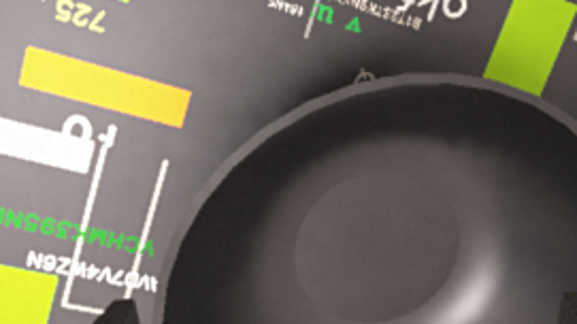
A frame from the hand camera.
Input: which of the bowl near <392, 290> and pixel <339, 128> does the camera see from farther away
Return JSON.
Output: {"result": "bowl near <392, 290>"}
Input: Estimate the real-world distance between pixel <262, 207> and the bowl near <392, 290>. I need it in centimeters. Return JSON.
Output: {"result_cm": 6.7}
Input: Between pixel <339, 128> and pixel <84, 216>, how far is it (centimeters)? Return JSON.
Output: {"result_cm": 9.7}
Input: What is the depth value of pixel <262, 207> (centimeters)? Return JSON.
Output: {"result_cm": 21.2}
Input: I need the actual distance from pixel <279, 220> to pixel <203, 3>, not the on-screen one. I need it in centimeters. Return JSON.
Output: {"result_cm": 8.2}
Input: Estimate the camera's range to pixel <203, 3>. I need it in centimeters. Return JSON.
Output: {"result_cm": 19.6}
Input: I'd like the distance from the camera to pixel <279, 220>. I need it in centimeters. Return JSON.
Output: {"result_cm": 22.1}
